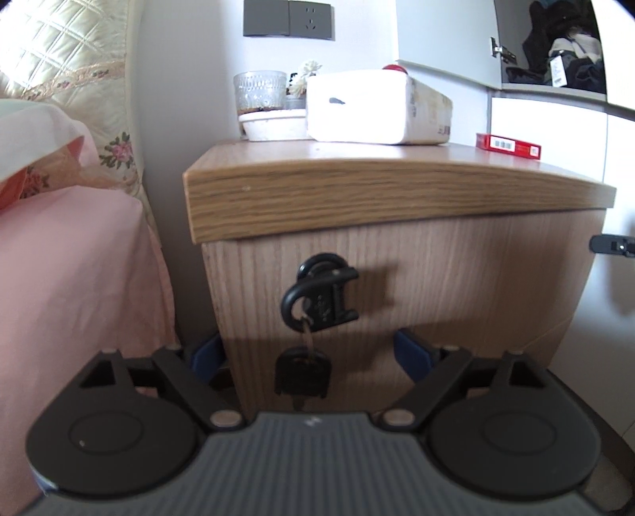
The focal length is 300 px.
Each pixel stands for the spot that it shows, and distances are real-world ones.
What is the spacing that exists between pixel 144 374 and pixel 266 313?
5.8cm

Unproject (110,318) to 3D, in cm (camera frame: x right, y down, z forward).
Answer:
(-14.8, 4.0, 17.2)

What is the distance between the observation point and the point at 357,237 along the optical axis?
0.389 ft

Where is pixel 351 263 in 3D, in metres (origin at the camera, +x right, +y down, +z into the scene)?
(0.015, 0.000, 0.123)

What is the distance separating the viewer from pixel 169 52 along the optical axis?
37.2 cm

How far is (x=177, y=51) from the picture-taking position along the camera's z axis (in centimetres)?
37.7

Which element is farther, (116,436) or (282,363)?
(282,363)

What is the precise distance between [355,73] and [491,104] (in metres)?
0.703

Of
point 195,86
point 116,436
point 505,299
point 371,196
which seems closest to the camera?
point 116,436

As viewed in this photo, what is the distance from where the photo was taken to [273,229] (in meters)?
0.102

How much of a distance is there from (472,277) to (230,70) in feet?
1.679

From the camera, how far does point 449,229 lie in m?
0.133

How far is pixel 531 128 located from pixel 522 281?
2.060 ft

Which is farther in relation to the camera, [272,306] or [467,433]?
[272,306]

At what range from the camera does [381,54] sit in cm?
49.9

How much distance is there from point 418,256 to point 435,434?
0.310 feet

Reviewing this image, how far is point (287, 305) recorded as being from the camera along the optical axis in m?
0.104

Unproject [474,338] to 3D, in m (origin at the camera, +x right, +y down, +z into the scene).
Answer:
(0.113, 0.053, 0.183)

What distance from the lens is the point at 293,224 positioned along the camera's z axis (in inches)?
4.06

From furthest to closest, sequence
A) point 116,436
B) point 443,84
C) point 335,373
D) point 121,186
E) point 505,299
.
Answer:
point 443,84, point 121,186, point 505,299, point 335,373, point 116,436

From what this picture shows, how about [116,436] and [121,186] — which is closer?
[116,436]

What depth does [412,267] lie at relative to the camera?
13.6 cm

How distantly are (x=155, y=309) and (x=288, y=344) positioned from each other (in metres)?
0.199
